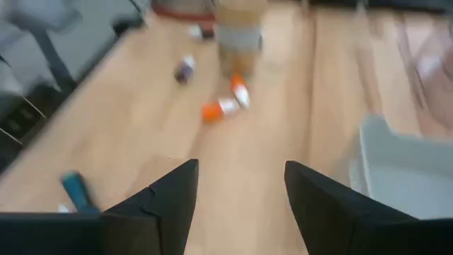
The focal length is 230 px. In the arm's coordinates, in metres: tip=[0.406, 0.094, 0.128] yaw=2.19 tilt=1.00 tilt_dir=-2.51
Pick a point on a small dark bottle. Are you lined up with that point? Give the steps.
Small dark bottle: at (185, 71)
Where the gripper would land if lowered straight down: (238, 234)
Error right in the image ≈ -0.071 m
Error up in the image ≈ 0.217 m
Image right, in the arm's axes = (cos(yaw), sin(yaw)) = (cos(2.19), sin(2.19)) = (-0.580, 0.814)
Image up, in the arm's axes = (-sin(yaw), cos(yaw)) = (-0.814, -0.580)
Move = error right * image right + error up * image up = -0.071 * (-0.580, 0.814) + 0.217 * (-0.814, -0.580) = (-0.135, -0.184) m
New position = tip + move = (0.406, 0.094) + (-0.135, -0.184) = (0.271, -0.090) m
Distance to move = sqrt((-0.135)^2 + (-0.184)^2) = 0.228 m
Lined up (within 0.02 m)? 0.228 >= 0.02, so no
